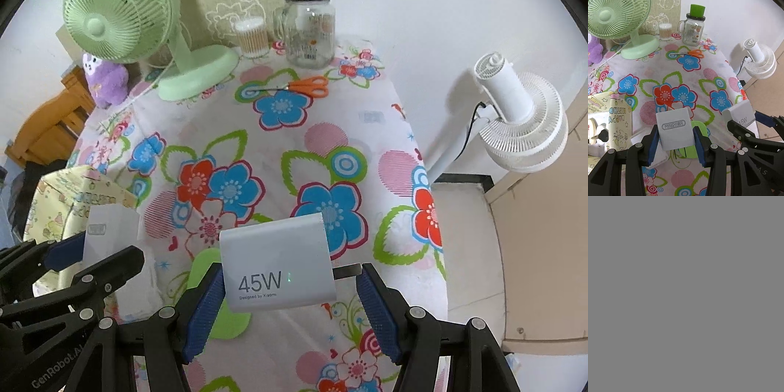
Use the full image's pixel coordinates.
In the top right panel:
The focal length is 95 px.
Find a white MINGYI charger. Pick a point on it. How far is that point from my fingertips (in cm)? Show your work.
Where the fingertips would meet: at (675, 127), depth ≈ 13.1 cm
White MINGYI charger: at (676, 128), depth ≈ 10.4 cm
Forward = object depth - fingertip depth = 10.4 - 13.1 = -2.7 cm
Right of the fingertips ≈ 0.1 cm
Down from the fingertips ≈ -0.7 cm
Distance = sqrt(forward^2 + right^2 + down^2) = sqrt((-2.7)^2 + 0.1^2 + (-0.7)^2) = 2.8 cm
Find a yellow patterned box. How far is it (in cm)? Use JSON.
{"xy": [596, 123], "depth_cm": 20.5}
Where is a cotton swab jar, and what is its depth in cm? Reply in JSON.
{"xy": [665, 31], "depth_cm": 31.5}
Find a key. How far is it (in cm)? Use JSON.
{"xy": [603, 136], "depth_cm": 17.0}
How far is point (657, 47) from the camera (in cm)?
33.2
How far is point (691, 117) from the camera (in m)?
0.236
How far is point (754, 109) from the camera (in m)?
1.004
